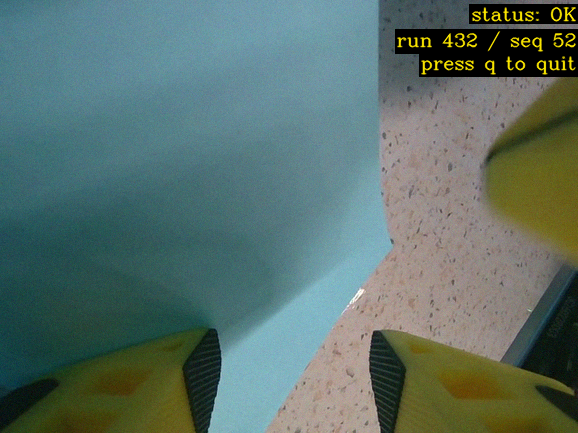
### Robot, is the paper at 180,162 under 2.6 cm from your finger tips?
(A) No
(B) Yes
(A) No

